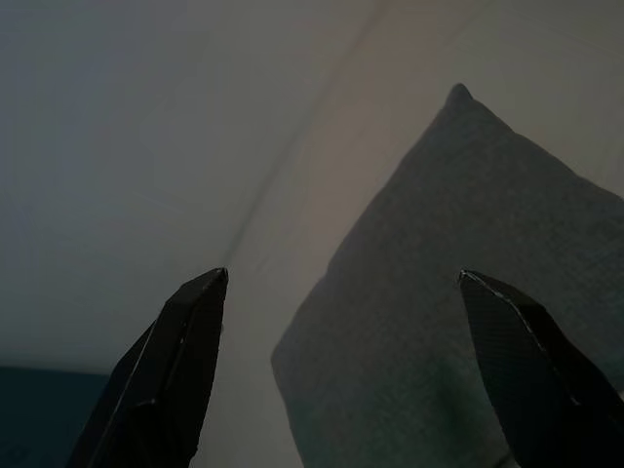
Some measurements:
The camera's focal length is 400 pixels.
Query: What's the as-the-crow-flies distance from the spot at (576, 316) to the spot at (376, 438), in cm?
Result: ~17.4 cm
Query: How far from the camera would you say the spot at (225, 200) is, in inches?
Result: ~34.0 in
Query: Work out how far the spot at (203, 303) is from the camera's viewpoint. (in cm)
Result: ~8.9 cm
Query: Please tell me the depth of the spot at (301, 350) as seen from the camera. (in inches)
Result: ~16.3 in
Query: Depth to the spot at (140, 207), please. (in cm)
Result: ~80.6 cm
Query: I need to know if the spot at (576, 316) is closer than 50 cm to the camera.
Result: Yep
